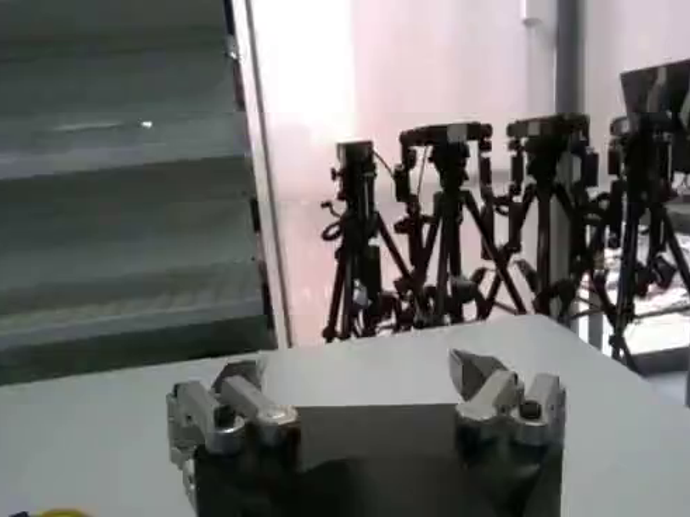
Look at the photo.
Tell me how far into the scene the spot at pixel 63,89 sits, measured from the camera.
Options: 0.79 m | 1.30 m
1.30 m
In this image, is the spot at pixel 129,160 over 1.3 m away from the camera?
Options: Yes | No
No
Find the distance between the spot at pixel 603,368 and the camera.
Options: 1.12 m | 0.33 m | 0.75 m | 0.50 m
0.50 m
